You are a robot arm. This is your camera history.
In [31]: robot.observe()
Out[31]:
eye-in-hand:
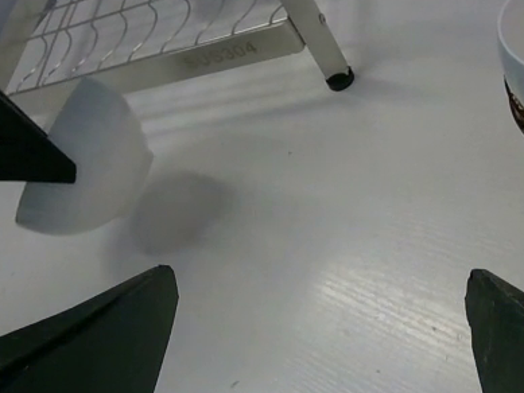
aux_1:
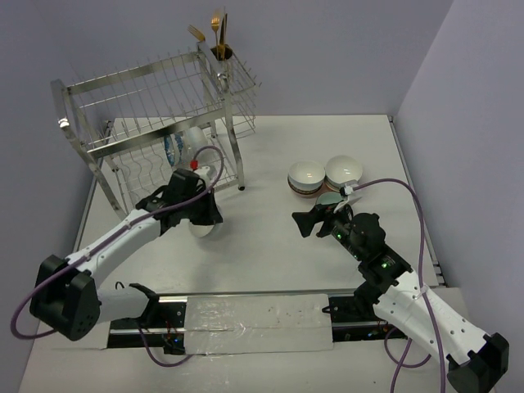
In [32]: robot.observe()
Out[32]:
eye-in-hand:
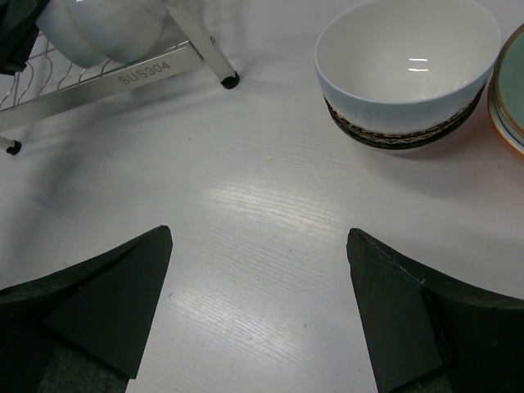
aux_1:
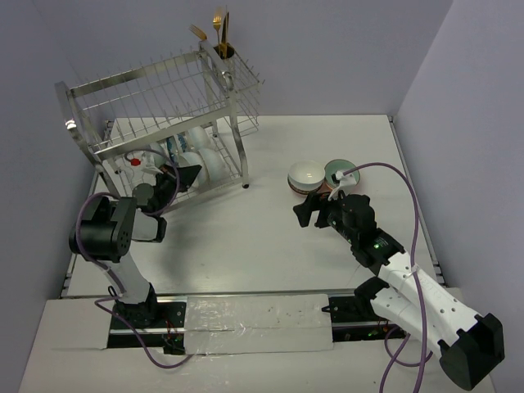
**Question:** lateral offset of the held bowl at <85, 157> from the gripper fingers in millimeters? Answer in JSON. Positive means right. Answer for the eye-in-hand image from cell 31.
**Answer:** {"right_mm": -158}

